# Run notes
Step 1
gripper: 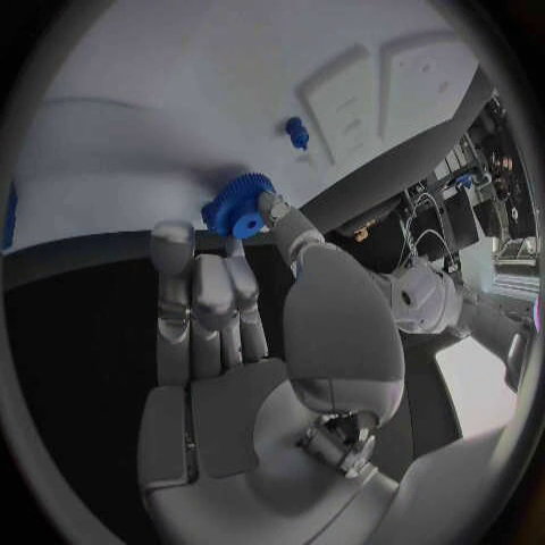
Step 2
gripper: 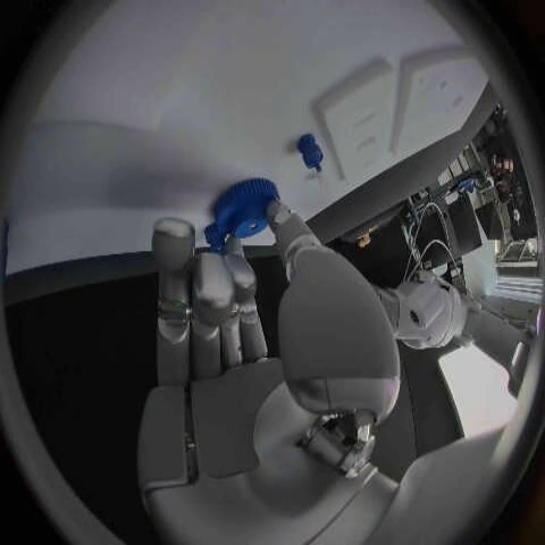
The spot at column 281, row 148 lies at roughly 9 centimeters from the camera.
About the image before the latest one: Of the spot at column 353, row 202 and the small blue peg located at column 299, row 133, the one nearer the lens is the small blue peg located at column 299, row 133.
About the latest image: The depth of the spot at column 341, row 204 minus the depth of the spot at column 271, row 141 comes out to 18 centimeters.
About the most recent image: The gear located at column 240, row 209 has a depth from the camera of 12 centimeters.
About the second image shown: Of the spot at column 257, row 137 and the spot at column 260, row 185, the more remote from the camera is the spot at column 260, row 185.
